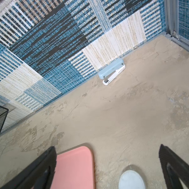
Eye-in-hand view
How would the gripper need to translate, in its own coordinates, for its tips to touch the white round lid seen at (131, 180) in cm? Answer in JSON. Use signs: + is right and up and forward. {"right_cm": 4.6, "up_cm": -15.5, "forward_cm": 5.7}
